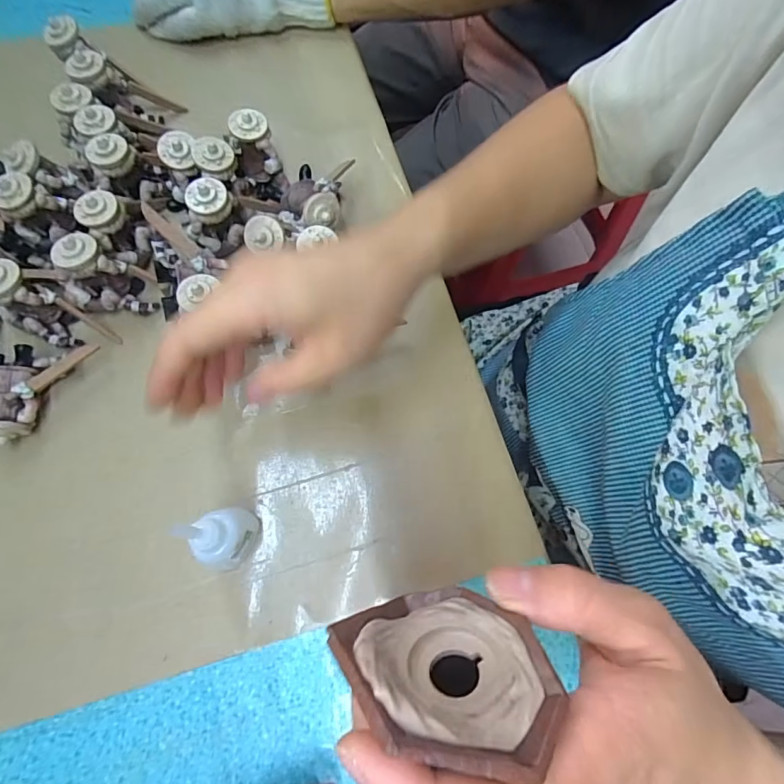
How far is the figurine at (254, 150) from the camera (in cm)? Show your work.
Endpoints: (240, 108), (265, 183)
True size ≈ 5.9 cm
Apparent size = √((265 − 240)² + (183 − 108)²) = 79 px
Focal length ≈ 460 px
Depth = focal length × true size / apparent size = 460 × 5.9 / 79 = 34.4 cm
